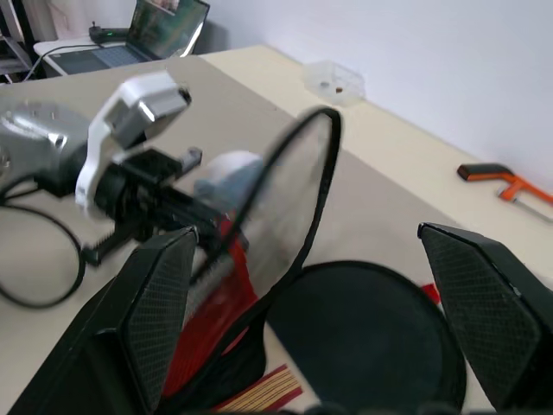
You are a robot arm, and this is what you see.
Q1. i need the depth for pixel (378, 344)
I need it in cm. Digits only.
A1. 31.4

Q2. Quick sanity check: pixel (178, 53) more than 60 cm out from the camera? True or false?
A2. True

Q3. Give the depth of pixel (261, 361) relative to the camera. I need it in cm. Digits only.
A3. 28.9

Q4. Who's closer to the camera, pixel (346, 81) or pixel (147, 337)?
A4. pixel (147, 337)

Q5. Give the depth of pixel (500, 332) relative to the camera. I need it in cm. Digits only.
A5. 6.8

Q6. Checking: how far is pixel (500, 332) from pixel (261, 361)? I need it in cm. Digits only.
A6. 25.1

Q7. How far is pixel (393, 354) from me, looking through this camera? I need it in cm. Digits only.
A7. 30.7

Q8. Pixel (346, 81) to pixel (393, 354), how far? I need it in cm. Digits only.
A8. 65.3

